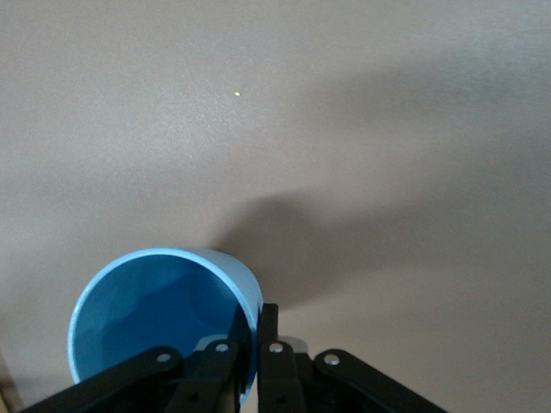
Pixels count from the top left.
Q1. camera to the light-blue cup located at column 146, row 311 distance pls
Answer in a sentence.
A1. The light-blue cup located at column 146, row 311 has a depth from the camera of 18.5 centimetres.

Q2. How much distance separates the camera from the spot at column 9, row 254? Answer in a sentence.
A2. The spot at column 9, row 254 appears at a camera distance of 26.1 centimetres.

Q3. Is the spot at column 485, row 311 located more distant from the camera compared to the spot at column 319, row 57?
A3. Yes.

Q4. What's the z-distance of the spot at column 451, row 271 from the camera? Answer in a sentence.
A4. The distance between the lens and the spot at column 451, row 271 is 22.0 centimetres.

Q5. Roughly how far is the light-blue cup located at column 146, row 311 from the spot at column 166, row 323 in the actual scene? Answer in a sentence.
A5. A straight line from the light-blue cup located at column 146, row 311 to the spot at column 166, row 323 would be 1.8 centimetres long.

